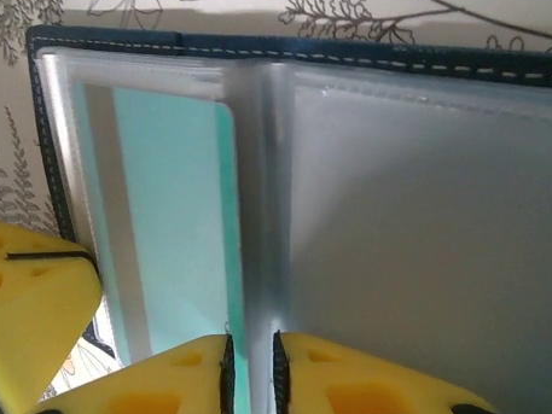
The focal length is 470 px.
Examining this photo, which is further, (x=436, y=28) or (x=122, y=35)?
(x=122, y=35)

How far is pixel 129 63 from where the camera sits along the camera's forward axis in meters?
0.100

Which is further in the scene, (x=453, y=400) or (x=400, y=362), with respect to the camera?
(x=400, y=362)

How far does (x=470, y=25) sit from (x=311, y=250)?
46mm

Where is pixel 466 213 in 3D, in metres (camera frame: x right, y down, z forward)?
(0.029, 0.001, 0.072)

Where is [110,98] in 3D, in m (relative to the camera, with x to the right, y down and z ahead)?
(-0.037, -0.025, 0.103)

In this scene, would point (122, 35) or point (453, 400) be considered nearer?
point (453, 400)

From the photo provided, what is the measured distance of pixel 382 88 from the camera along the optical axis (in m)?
0.073

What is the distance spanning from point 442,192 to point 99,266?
100 millimetres

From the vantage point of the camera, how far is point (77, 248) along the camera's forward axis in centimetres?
13.4

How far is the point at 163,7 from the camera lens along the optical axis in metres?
0.099

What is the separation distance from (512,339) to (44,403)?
0.070 metres

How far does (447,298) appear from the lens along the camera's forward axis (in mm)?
79

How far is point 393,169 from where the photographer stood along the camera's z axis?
0.249 ft

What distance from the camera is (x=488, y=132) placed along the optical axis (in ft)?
0.221

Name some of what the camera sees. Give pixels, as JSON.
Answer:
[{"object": "greyish clear pockets", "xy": [440, 248]}]

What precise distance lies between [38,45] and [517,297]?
0.431 feet

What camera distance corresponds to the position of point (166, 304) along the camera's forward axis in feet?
0.377
